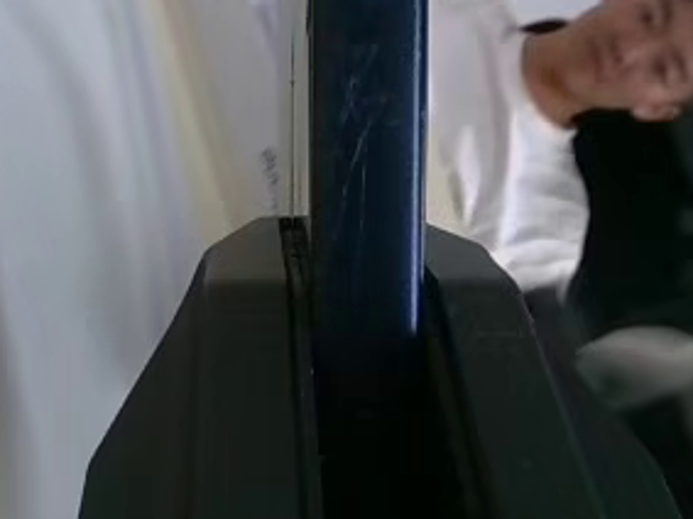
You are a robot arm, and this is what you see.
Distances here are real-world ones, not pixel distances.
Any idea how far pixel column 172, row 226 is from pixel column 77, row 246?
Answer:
4.8 centimeters
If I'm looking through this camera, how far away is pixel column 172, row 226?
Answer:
25.0 centimeters
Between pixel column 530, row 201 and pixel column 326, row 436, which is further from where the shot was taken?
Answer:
Pixel column 530, row 201
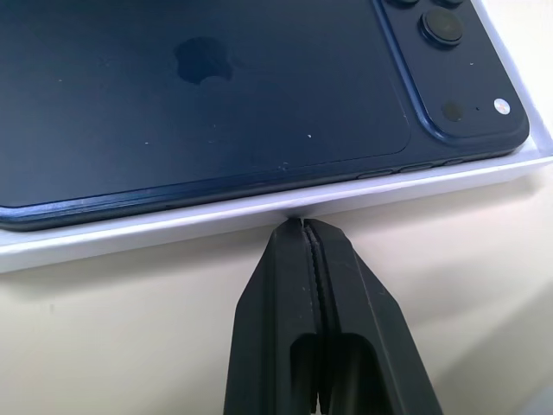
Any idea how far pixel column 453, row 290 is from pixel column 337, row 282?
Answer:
6.5 centimeters
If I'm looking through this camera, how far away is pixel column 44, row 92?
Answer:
8.2 centimeters
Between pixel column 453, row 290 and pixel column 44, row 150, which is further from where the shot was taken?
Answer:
Pixel column 453, row 290
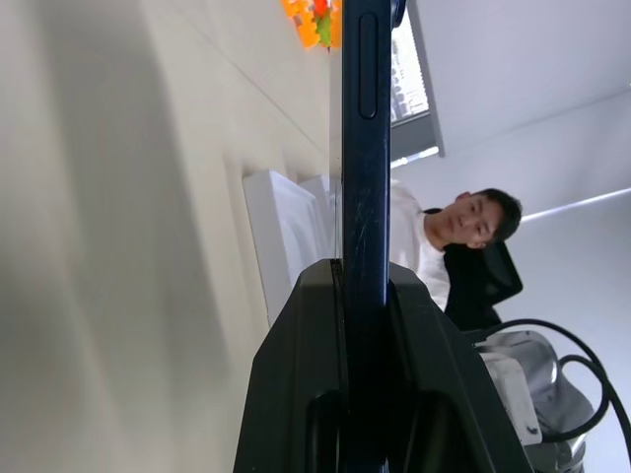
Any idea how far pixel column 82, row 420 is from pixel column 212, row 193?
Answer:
12.2 centimeters
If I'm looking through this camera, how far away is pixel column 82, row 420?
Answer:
10.4 centimeters
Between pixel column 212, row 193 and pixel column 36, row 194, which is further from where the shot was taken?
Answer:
Pixel column 212, row 193
